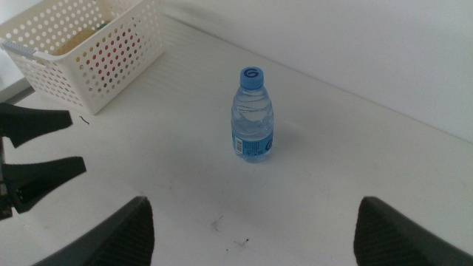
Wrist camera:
which way does the dustbin at (88, 51) need to move to get to the bottle at (253, 117)? left or right?
=> Right.
Does the bottle at (253, 117) span more than 110 millimetres in width? (Y/N)
=> N.
In image coordinates, must the bottle at (253, 117) move up or down to reach the dustbin at (88, 51)?
=> Up.
